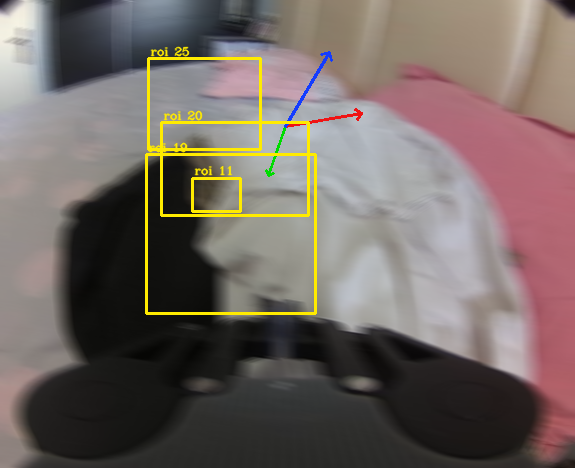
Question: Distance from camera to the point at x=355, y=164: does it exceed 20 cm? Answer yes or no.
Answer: yes

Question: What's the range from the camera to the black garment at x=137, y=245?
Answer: 22 cm

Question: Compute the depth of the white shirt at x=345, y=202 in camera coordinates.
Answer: 24 cm

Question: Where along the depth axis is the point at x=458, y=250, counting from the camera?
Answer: 20 cm

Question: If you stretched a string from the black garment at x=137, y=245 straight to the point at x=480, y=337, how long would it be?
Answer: 31 cm

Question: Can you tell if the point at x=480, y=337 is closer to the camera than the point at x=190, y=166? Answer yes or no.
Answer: yes

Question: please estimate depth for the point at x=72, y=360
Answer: 15 cm

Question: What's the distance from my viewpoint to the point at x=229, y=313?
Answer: 18 cm

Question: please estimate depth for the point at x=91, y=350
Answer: 16 cm

